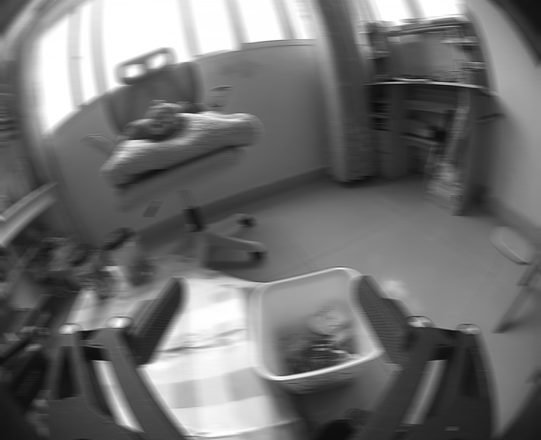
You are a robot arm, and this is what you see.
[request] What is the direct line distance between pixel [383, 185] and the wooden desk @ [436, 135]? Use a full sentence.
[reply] The distance of pixel [383, 185] from the wooden desk @ [436, 135] is about 57.0cm.
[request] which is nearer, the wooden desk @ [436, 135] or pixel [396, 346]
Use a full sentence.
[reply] The wooden desk @ [436, 135] and pixel [396, 346] differ in depth, and the closer of them is pixel [396, 346].
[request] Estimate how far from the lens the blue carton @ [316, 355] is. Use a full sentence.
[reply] The blue carton @ [316, 355] appears at a camera distance of 41.0cm.
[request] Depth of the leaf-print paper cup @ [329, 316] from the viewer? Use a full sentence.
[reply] Along the camera's viewing axis, the leaf-print paper cup @ [329, 316] is 49.3cm out.
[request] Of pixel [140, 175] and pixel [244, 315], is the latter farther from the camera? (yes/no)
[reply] no
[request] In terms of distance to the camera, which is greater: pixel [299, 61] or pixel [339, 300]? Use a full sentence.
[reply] Out of pixel [299, 61] and pixel [339, 300], the one further from the camera is pixel [299, 61].
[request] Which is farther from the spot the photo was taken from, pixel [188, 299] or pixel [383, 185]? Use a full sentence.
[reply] As for pixel [188, 299] and pixel [383, 185], the farther away is pixel [383, 185].
